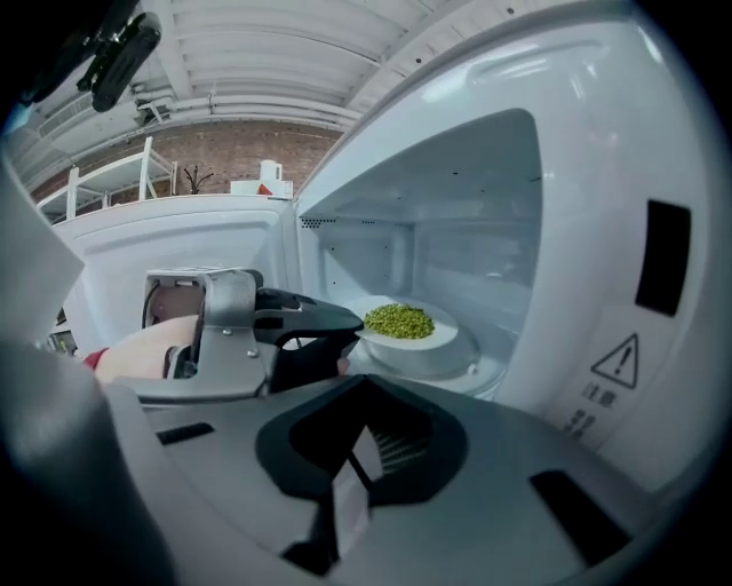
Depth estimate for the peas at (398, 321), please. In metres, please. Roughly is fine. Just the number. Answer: 0.20
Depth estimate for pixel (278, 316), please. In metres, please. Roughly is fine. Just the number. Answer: 0.11
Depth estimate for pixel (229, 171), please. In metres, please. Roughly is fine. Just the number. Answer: 1.31
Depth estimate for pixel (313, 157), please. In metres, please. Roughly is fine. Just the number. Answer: 1.69
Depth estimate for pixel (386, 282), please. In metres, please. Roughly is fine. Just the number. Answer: 0.37
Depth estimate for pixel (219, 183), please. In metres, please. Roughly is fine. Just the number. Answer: 1.30
